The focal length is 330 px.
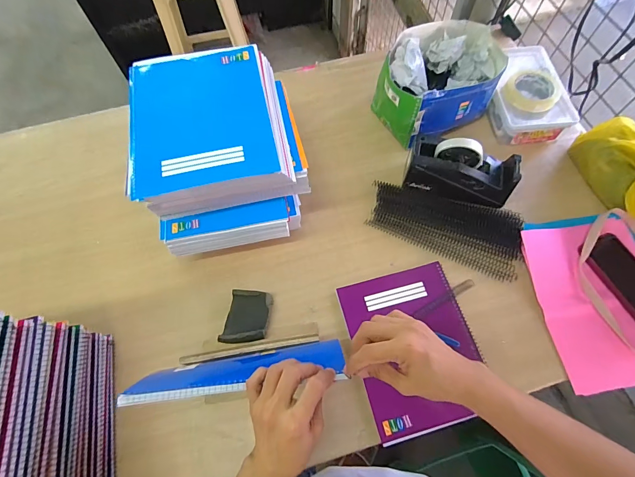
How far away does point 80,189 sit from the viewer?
74.9cm

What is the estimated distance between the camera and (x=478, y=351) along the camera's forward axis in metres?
0.554

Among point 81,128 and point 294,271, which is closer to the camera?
point 294,271

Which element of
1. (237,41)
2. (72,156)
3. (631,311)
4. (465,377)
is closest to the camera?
(465,377)

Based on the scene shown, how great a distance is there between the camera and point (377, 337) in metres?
0.346

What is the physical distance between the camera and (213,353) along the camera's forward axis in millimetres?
469

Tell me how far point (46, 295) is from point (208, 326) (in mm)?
311

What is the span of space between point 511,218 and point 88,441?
792 millimetres

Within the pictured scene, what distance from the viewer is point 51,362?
435 millimetres

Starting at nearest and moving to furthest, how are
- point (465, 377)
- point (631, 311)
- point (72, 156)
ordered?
point (465, 377) < point (631, 311) < point (72, 156)

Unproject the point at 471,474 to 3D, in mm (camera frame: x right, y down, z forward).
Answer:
(572, 876, 1231)

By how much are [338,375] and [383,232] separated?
1.167 ft

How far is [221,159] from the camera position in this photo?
0.455m

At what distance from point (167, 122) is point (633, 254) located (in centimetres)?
85.6

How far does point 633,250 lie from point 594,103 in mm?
356

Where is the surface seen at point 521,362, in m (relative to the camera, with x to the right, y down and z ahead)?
(0.344, 0.209, 0.561)

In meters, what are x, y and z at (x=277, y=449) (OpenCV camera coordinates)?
(-0.039, 0.205, 0.322)

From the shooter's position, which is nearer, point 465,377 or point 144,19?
point 465,377

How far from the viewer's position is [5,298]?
59.9 cm

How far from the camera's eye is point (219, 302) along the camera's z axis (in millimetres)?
608

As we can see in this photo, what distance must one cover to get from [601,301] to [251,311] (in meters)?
0.616

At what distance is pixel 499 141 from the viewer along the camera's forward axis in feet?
2.473

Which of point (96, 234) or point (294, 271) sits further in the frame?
point (96, 234)
